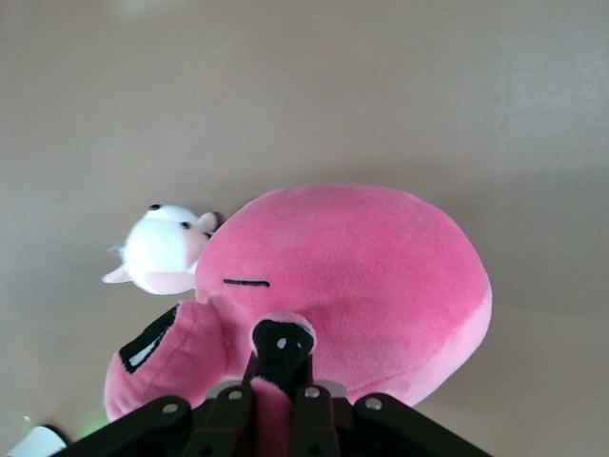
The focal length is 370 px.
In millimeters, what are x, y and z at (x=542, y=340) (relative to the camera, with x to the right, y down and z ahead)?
(288, 135, 446)

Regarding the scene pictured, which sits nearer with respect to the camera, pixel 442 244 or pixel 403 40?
pixel 442 244

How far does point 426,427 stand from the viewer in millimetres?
98

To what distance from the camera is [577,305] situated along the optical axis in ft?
1.388

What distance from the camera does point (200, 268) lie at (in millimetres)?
197

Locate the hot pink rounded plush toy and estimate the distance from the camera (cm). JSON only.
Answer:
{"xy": [352, 276], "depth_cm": 18.3}

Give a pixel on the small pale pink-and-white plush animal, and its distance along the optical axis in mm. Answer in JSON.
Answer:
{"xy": [162, 248], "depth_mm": 425}

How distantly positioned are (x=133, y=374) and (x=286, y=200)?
0.115 metres

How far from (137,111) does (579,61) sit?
1.924 feet

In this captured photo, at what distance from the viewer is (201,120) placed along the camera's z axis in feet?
1.784

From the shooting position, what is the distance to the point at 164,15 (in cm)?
52.6

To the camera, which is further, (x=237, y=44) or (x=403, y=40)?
(x=237, y=44)

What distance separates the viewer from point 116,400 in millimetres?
151

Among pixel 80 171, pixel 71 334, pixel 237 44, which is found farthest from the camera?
pixel 71 334

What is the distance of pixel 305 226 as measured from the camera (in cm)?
19.7

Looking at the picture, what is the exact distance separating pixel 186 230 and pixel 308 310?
0.997ft

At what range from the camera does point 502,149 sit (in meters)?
0.412

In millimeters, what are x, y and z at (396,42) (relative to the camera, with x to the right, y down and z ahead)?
(104, -218, 425)

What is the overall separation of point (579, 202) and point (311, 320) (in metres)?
0.378
